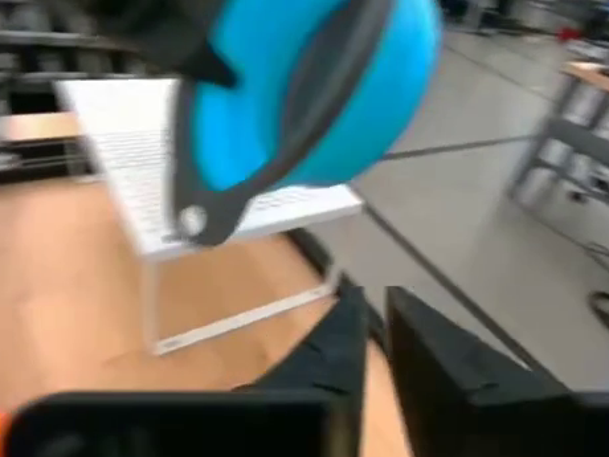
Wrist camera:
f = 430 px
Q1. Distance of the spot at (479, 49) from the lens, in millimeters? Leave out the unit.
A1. 5379

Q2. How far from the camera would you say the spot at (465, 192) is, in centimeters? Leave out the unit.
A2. 261.1

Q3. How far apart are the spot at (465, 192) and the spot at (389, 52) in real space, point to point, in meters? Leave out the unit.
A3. 2.594

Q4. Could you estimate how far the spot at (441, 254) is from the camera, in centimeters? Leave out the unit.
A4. 209.3

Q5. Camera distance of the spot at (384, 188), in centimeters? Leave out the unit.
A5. 245.5

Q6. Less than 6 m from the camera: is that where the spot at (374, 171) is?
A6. Yes.

